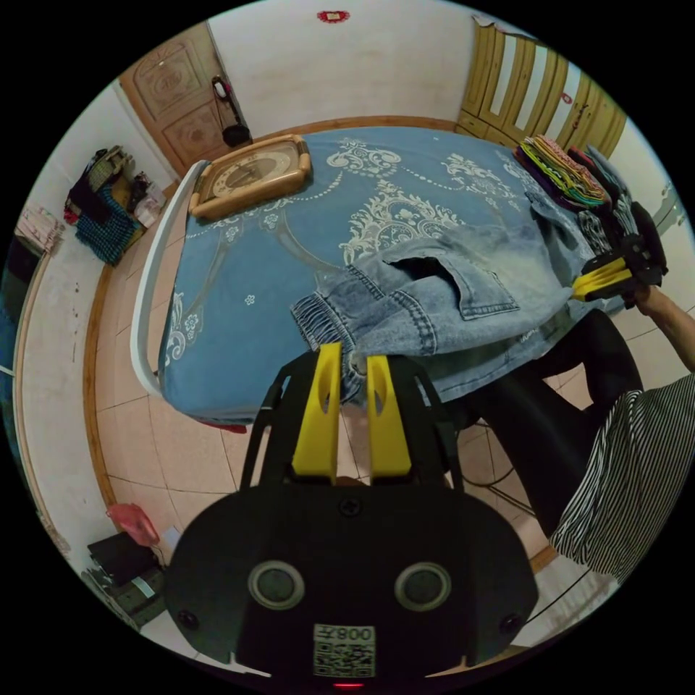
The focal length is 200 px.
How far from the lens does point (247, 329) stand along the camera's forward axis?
42.1 cm

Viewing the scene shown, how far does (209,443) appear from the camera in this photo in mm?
994

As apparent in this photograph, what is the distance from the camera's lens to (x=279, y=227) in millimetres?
488

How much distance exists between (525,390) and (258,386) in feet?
1.900

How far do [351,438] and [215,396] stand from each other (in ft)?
2.640

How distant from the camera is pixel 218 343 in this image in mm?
414

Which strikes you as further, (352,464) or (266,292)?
(352,464)

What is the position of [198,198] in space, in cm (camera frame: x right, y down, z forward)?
(-53.2, -52.9, 44.8)

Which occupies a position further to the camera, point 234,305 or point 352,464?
point 352,464

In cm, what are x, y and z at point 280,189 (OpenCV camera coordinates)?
(-22.3, -50.7, 48.7)

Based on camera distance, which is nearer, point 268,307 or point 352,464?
point 268,307

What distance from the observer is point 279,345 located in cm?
41.3

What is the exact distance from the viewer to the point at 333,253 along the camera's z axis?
46.6 cm

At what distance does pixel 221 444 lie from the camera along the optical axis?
99.9cm

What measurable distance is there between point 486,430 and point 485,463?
0.218 metres

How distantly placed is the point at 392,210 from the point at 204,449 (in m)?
1.538

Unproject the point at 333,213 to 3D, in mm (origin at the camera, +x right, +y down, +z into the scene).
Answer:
(-54, -395, 496)

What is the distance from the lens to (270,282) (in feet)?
1.470

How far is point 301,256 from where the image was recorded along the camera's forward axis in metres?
0.464

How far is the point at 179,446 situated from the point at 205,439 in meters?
0.263

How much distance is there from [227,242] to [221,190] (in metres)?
0.278
